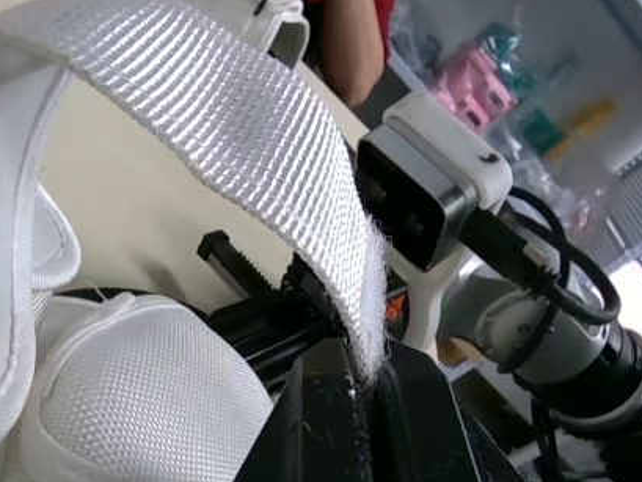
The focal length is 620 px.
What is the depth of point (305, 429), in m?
0.07
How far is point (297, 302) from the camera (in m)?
0.23
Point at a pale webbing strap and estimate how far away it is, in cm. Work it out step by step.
Pixel: (237, 115)
Edges: (14, 7), (382, 260)
Apparent size = sqrt((382 - 14)**2 + (260 - 7)**2) = 447 px
Real size ~ 5.2 cm
Distance from the camera = focal length * real size / apparent size = 620 * 5.2 / 447 = 7.2 cm
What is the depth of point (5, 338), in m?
0.10
